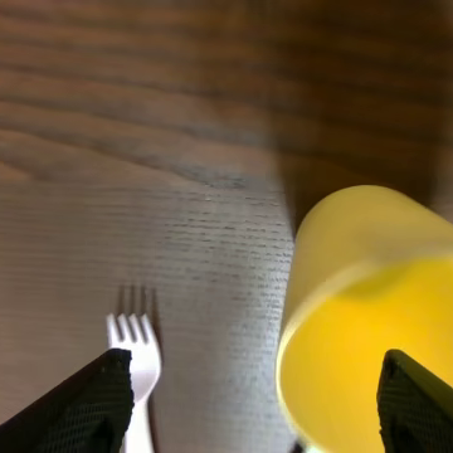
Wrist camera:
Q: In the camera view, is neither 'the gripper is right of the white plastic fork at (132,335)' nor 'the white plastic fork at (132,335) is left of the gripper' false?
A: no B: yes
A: B
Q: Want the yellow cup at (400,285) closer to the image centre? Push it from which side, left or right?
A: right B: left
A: A
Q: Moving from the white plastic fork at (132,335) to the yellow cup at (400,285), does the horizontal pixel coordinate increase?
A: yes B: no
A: A
